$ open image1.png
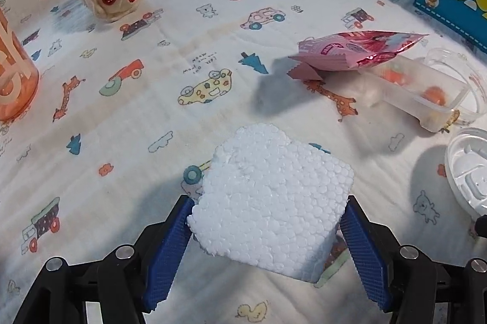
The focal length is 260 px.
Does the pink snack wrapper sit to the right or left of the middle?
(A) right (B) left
A
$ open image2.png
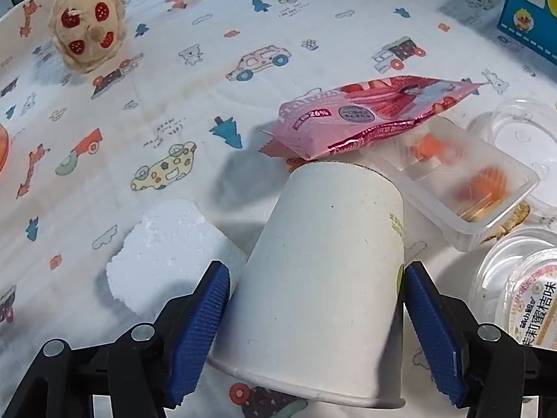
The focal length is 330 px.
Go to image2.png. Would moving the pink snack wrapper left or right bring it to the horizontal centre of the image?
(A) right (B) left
B
